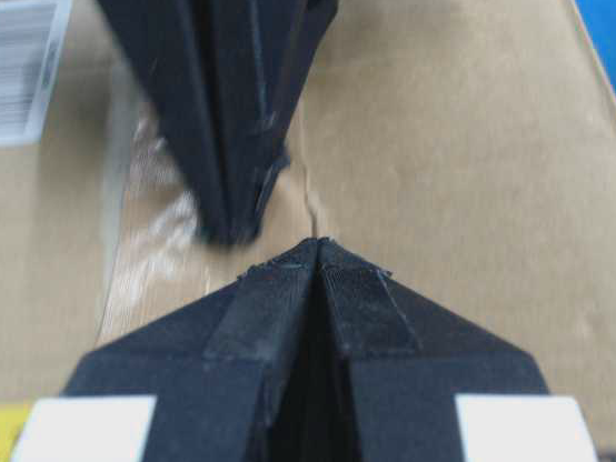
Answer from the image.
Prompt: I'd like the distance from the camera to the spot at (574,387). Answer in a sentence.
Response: I'd estimate 12.6 centimeters.

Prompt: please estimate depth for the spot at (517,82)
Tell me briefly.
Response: Maybe 16.0 centimeters.

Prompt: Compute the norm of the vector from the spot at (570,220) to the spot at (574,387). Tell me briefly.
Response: Around 3.5 centimeters.

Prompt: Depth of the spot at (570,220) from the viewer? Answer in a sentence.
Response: It's roughly 14.2 centimeters from the lens.

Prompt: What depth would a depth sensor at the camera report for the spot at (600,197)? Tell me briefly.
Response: Looks like 14.4 centimeters.

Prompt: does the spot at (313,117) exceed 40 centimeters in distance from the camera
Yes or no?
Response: No.

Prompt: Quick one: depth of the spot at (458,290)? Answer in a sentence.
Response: That's 13.7 centimeters.

